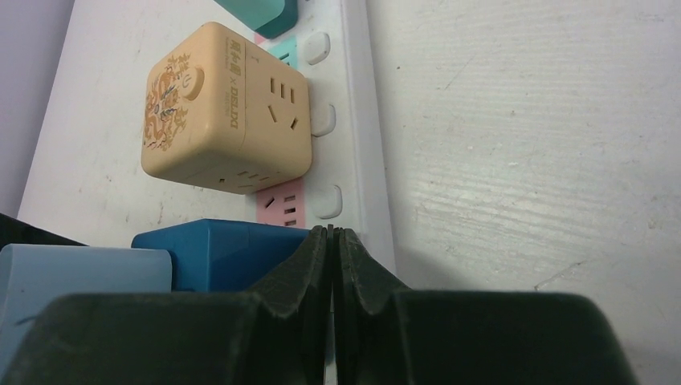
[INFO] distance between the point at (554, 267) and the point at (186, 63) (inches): 7
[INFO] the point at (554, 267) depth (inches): 5
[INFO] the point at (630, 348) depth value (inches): 5
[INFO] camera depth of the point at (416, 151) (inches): 7
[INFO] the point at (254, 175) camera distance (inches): 7
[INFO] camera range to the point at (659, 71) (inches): 5
